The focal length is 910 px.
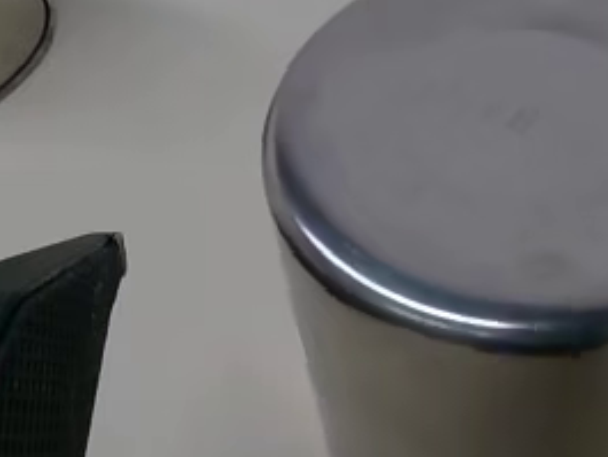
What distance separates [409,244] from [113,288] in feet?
0.108

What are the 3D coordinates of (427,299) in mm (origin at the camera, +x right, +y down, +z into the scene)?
(11, 6, 80)

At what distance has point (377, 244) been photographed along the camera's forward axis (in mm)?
84

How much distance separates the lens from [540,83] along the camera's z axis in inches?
3.67

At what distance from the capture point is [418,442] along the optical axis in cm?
9.3

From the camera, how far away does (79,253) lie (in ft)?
0.296

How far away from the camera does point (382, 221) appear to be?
3.35 inches

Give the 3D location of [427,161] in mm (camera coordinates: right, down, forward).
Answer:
(12, -7, 89)

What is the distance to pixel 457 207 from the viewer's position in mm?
85

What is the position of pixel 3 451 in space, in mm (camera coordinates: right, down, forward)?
(-23, 17, 70)

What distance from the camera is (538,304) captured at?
0.078 meters

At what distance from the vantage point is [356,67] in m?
0.098

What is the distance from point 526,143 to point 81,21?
7.81 inches

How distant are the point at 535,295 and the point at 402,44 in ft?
0.114

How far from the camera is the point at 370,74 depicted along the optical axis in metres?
0.097
